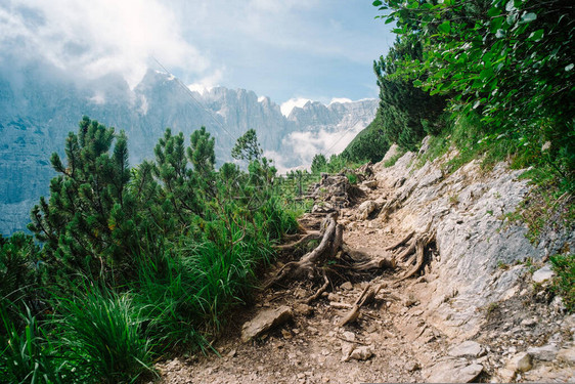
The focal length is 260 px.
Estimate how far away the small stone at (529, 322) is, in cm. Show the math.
Edge pixels: (520, 322), (536, 322)
Actual size ≈ 12.7 cm
Size in the image = 536 - 520 = 16 px
Depth = focal length · actual size / size in the image = 260 · 12.7 / 16 = 206.4 cm
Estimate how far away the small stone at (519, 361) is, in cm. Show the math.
Edge pixels: (507, 363), (532, 363)
Actual size ≈ 16.7 cm
Size in the image = 532 - 507 = 25 px
Depth = focal length · actual size / size in the image = 260 · 16.7 / 25 = 173.7 cm
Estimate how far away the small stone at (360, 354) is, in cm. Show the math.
Edge pixels: (350, 353), (374, 354)
Actual size ≈ 23.9 cm
Size in the image = √((374 - 350)² + (354 - 353)²) = 24 px
Depth = focal length · actual size / size in the image = 260 · 23.9 / 24 = 258.9 cm
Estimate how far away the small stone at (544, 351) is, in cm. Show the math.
Edge pixels: (527, 352), (558, 349)
Actual size ≈ 20.1 cm
Size in the image = √((558 - 527)² + (352 - 349)²) = 31 px
Depth = focal length · actual size / size in the image = 260 · 20.1 / 31 = 168.6 cm
